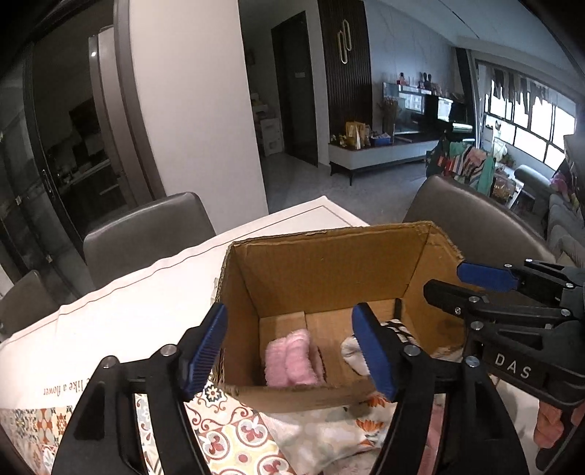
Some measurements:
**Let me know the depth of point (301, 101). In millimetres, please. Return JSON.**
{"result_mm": 2407}

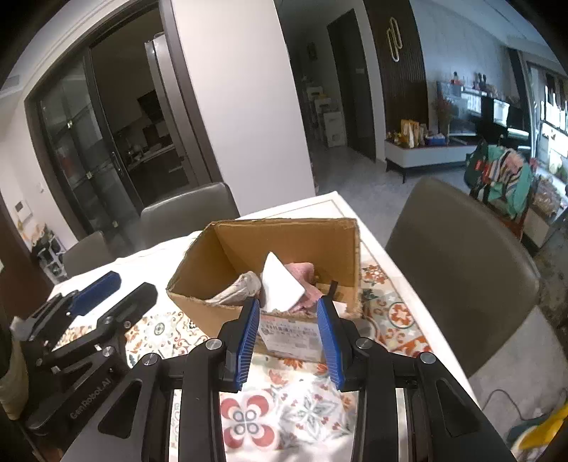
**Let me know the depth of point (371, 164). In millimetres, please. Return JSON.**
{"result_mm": 2500}

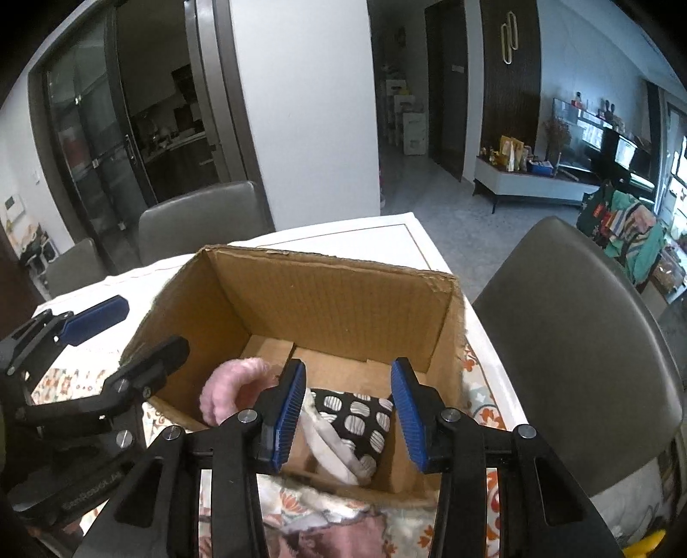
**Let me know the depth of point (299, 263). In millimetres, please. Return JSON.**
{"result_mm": 202}

